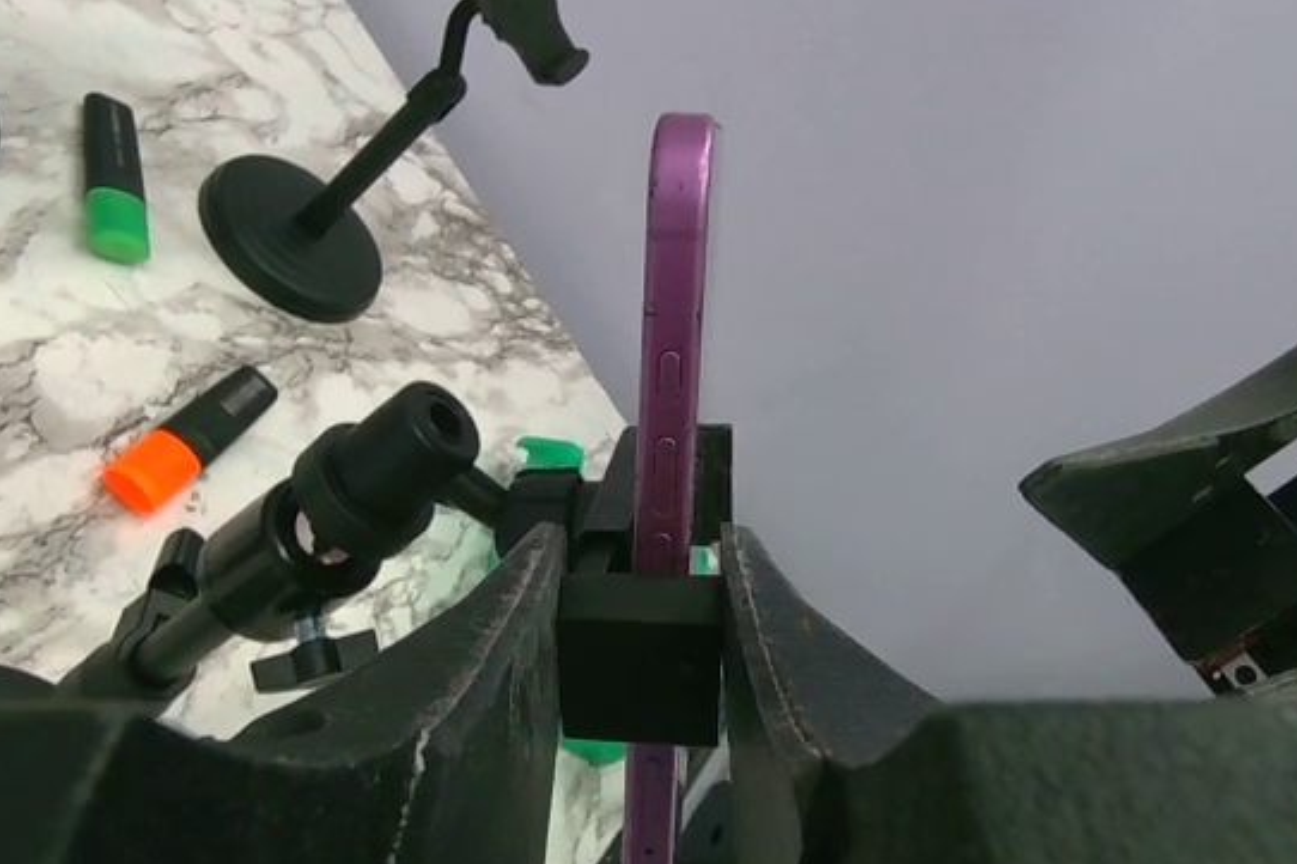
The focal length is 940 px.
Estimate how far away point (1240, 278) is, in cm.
61.2
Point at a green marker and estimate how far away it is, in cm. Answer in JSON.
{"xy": [118, 238], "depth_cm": 44.6}
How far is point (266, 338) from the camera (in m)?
0.51
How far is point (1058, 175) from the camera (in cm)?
63.7
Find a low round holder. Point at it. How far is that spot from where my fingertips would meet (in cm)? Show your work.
Where the fingertips would meet: at (644, 547), depth: about 14.9 cm
Low round holder: at (309, 274), depth: about 53.5 cm
Ahead = object depth - fingertip depth = 53.5 - 14.9 = 38.6 cm
Right of the fingertips: about -21.0 cm
Down from the fingertips: about -10.7 cm
Straight-line distance = sqrt(ahead^2 + right^2 + down^2) = sqrt(38.6^2 + (-21.0)^2 + (-10.7)^2) = 45.2 cm
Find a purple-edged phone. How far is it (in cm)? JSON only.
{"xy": [683, 135], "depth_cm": 11.5}
